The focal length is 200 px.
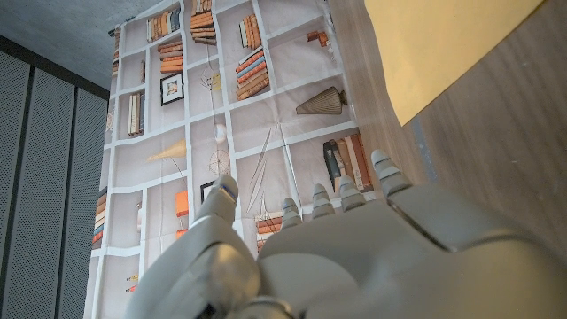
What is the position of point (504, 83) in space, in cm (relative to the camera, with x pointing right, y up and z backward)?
(13.3, 4.4, -11.7)

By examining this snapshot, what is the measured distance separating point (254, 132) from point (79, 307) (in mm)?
1341

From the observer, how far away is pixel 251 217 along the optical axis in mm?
488

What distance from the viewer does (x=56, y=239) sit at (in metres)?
1.02

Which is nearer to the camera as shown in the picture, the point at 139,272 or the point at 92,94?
the point at 139,272

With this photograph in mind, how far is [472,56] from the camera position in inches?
5.24

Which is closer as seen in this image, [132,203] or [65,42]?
[132,203]

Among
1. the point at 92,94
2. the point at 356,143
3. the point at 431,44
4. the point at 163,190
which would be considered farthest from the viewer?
the point at 92,94

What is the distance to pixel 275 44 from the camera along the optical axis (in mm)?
597

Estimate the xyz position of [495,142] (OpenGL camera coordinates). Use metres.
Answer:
(0.142, 0.014, -0.130)

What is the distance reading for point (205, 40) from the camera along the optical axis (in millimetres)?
681

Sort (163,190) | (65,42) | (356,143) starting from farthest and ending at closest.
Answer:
(65,42)
(163,190)
(356,143)

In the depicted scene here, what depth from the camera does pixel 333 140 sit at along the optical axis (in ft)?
1.60

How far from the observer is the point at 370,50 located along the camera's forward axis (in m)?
0.32

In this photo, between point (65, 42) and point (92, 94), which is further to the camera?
point (92, 94)

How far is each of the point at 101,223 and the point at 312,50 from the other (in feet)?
2.60

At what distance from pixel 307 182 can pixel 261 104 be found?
24.5cm

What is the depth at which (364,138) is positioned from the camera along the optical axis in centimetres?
44.9

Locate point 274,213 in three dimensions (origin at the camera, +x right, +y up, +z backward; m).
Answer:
(-0.012, -0.109, -0.477)

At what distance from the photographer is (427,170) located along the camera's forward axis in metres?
0.22

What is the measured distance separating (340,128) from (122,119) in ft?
2.41

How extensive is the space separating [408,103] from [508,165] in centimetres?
11.8

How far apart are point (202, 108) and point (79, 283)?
120.2 cm
